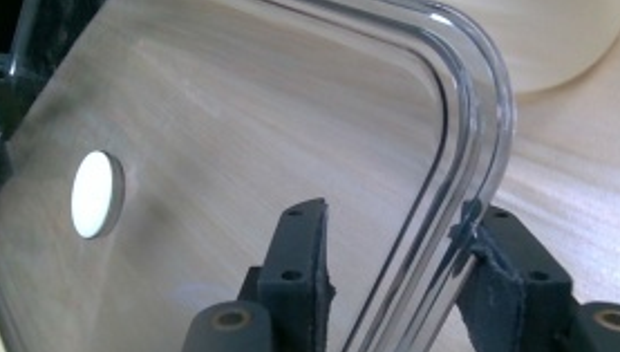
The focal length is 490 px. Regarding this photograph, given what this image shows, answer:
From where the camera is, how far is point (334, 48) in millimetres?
201

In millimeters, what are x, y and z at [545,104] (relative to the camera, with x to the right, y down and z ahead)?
(70, -21, 141)

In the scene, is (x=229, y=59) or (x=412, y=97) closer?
(x=412, y=97)

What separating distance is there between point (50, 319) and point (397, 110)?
0.193 meters

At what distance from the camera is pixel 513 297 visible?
7.1 cm

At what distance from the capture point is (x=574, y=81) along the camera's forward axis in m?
0.139

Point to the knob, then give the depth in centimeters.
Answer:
[95,196], 24.5 centimeters

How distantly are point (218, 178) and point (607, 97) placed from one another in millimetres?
147

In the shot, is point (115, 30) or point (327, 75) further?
point (115, 30)

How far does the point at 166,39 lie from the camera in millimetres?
282

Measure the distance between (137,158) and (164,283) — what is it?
7.6 centimetres

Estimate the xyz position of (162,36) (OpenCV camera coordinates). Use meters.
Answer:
(-0.082, -0.078, 0.286)

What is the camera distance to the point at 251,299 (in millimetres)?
80

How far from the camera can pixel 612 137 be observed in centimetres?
12.6

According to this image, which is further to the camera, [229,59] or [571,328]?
[229,59]

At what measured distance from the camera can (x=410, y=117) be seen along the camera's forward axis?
166 mm

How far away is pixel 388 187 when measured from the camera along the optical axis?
0.160 metres

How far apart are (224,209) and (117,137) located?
0.341ft
